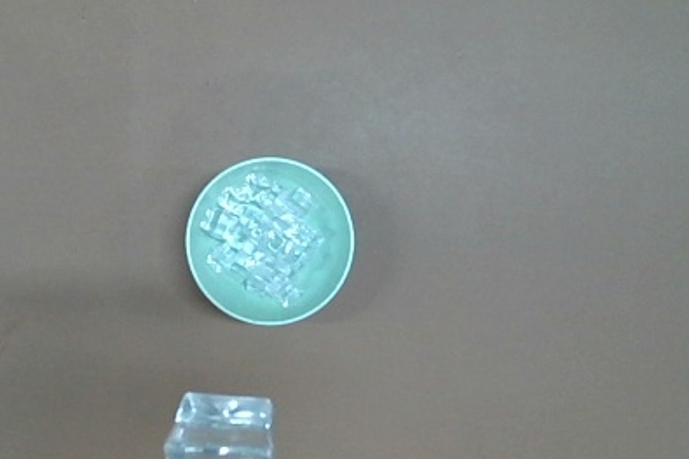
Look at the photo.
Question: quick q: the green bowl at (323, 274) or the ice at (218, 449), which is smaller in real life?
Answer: ice

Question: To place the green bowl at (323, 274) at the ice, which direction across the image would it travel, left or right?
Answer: left

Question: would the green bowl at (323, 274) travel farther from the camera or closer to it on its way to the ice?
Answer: closer

